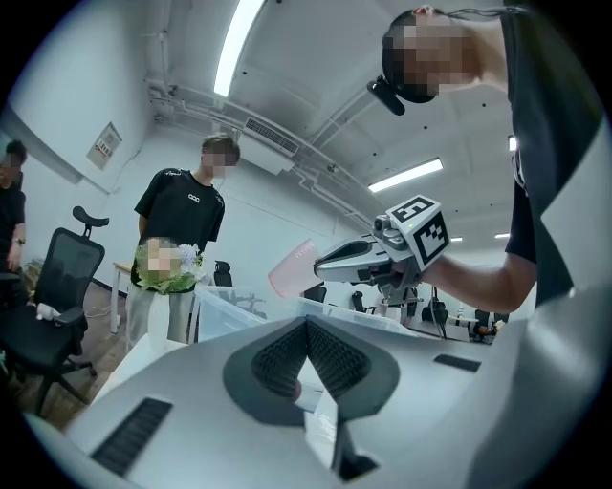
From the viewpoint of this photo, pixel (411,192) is 10 feet away.
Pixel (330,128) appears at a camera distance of 7 feet.
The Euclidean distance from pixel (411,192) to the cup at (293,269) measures 14 feet.
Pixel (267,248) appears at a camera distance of 9 feet.
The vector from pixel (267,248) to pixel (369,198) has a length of 10 feet.
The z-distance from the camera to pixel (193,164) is 6 feet.
